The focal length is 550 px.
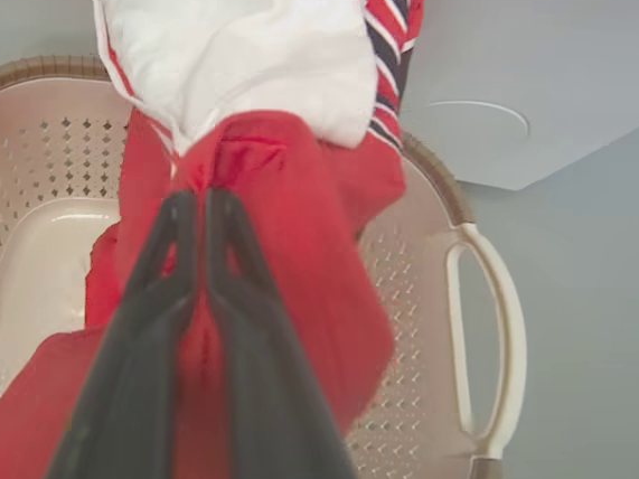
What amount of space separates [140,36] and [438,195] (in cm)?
20.8

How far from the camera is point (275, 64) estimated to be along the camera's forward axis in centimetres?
15.4

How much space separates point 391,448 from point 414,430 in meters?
0.020

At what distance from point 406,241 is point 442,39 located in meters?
0.123

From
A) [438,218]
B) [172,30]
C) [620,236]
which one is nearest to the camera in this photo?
[172,30]

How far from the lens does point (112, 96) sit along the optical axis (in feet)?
0.984

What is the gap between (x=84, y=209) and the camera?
39.1cm

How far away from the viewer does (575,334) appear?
0.521m

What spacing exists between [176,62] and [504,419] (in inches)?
8.64

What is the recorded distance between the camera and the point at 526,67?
341 millimetres

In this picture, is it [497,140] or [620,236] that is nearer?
[497,140]

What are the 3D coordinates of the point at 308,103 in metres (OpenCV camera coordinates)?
(-0.003, -0.035, 0.139)

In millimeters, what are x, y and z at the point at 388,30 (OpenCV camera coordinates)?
(22, -68, 179)

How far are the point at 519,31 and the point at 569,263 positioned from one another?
28.9 cm

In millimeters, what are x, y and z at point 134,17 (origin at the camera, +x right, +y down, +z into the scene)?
(-68, -82, 188)

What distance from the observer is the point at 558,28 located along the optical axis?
1.012ft

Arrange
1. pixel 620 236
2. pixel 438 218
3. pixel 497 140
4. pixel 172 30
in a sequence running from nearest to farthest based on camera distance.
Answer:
pixel 172 30, pixel 438 218, pixel 497 140, pixel 620 236

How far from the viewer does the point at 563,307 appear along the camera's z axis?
0.526 meters

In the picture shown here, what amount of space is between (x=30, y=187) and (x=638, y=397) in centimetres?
51.3

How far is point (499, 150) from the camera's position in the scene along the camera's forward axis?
0.438 metres

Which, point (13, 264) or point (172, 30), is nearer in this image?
point (172, 30)

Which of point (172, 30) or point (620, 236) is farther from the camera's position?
point (620, 236)

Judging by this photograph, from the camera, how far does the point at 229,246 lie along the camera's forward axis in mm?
90
